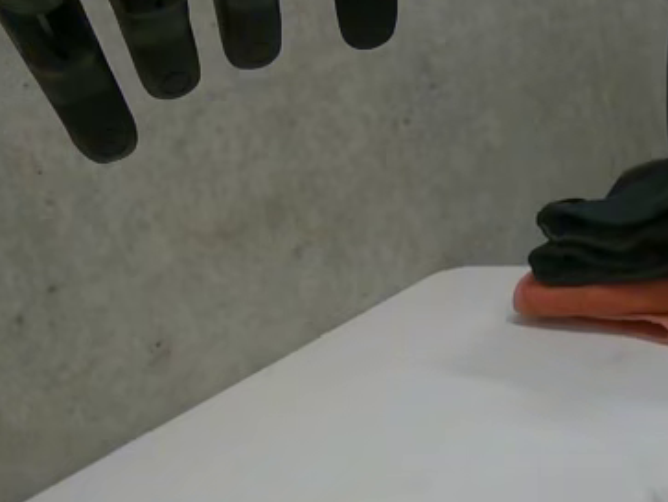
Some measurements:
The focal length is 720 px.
The depth gap between the dark cloth at 628,223 and the farther surface at 534,37 is 22.8 inches.
Of the surface at 427,453 and the orange cloth at 617,304, the camera is closer to the surface at 427,453.
The range from the camera to the surface at 321,434 is 23.6 inches.
In camera coordinates, the surface at 554,370 has a depth of 23.3 inches.
As far as I can tell, the surface at 521,0 is 45.1 inches from the camera.
From the viewpoint of this photo, the surface at 221,263 is 31.2 inches away.
The camera is separated from the surface at 236,193 by 31.8 inches.
